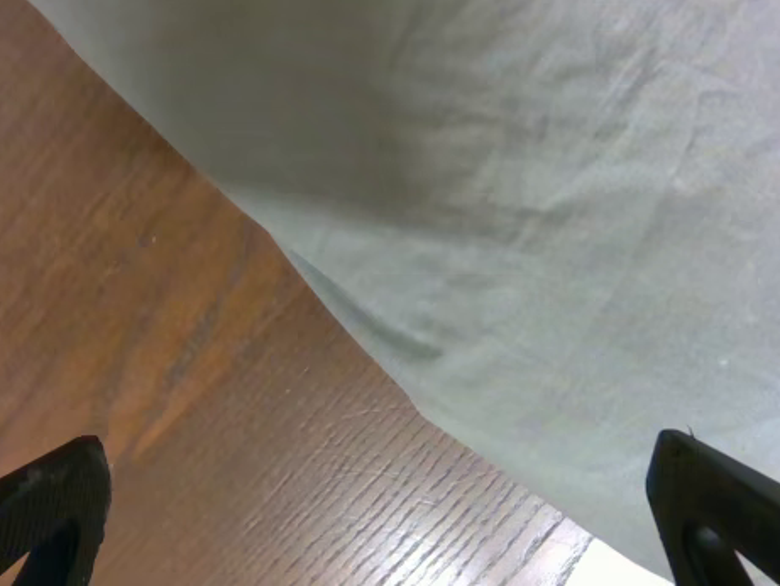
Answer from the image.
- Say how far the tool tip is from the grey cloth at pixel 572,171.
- 5.2 inches
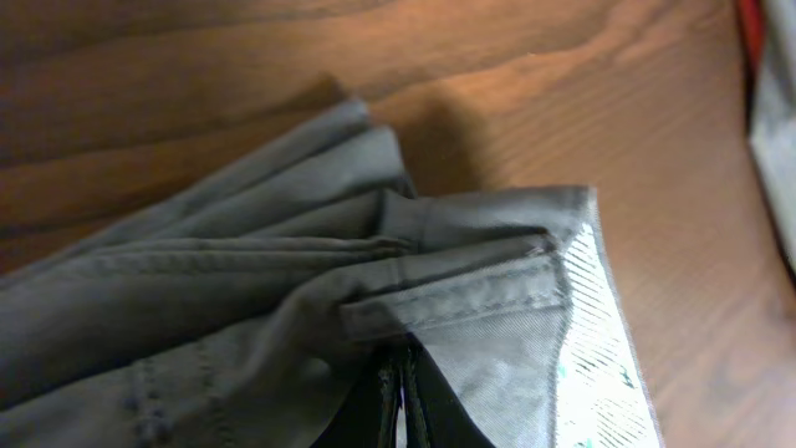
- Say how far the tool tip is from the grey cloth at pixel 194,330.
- 1.9 inches
